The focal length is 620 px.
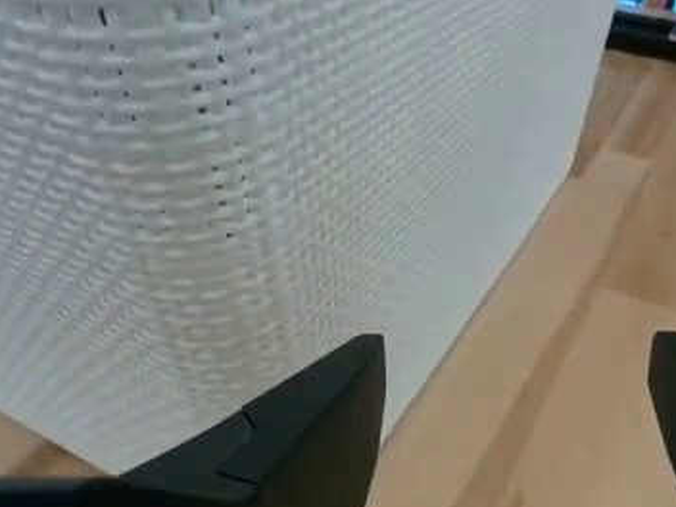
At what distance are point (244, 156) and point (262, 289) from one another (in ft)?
0.120

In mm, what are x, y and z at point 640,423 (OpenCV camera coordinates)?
(137, 78, 264)

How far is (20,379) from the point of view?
251 millimetres

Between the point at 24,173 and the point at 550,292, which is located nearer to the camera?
the point at 24,173

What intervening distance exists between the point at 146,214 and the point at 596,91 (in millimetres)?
532

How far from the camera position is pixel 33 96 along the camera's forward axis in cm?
12.7

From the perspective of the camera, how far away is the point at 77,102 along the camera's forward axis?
0.396ft

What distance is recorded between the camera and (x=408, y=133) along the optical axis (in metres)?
0.183

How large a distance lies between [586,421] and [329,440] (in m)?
0.229

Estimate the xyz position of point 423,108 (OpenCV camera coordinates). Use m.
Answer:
(0.026, -0.043, 0.185)

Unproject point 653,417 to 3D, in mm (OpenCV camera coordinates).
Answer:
(145, 76, 265)

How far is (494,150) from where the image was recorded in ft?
0.858

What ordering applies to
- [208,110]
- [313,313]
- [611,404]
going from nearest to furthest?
1. [208,110]
2. [313,313]
3. [611,404]

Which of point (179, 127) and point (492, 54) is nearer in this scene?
point (179, 127)

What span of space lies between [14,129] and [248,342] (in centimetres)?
6.7

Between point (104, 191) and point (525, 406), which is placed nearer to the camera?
point (104, 191)

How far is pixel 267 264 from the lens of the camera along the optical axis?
0.149 m

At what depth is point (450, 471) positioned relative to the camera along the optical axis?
25.8 cm

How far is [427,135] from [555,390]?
0.156 metres

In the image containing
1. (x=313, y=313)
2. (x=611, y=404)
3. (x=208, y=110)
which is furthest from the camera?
(x=611, y=404)

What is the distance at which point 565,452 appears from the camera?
25.8 cm

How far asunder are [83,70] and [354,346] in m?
0.067

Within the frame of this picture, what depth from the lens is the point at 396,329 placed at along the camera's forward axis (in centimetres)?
23.7
